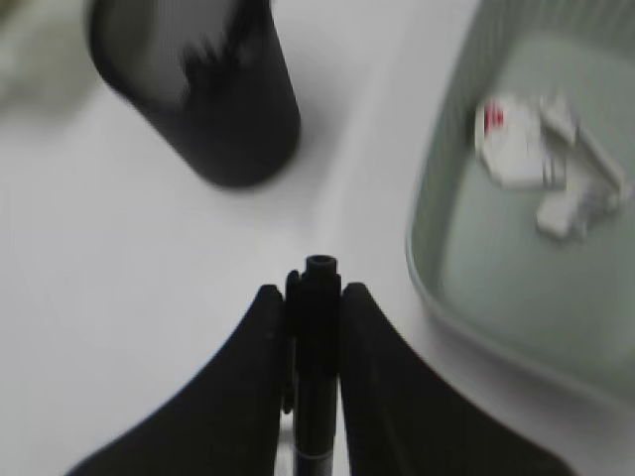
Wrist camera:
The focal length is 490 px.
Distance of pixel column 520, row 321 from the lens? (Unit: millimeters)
272 mm
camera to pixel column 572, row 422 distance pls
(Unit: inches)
10.1 in
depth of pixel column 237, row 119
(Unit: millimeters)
231 mm
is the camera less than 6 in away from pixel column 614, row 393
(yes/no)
No
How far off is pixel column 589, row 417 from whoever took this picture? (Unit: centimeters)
25.6 cm
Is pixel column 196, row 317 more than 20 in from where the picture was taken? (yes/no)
No
